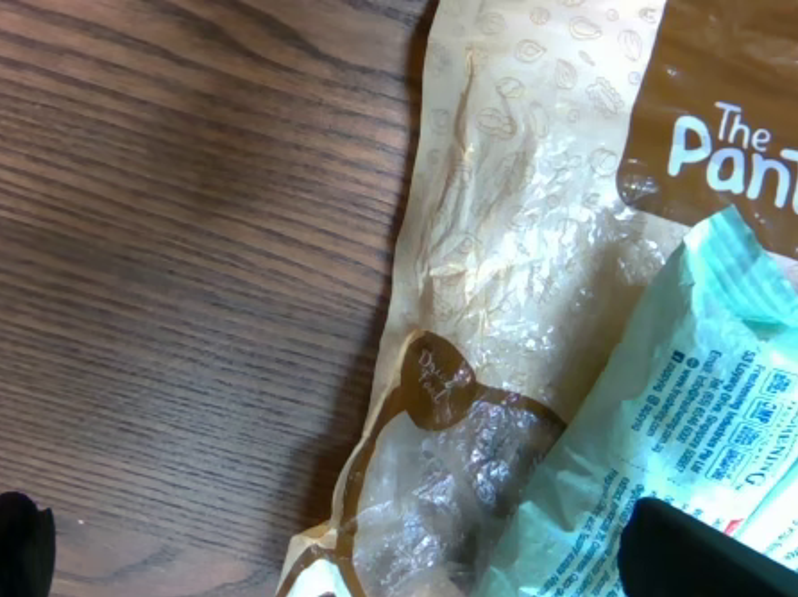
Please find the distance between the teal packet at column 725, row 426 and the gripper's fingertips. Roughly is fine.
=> 7 cm
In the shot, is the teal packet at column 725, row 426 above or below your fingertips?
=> above
